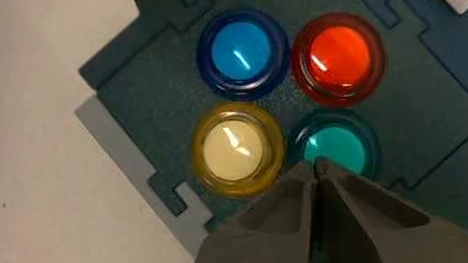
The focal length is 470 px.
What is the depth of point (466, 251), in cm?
7.8
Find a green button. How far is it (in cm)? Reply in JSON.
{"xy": [333, 143], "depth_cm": 15.4}
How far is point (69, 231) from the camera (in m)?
0.249
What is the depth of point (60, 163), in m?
0.251
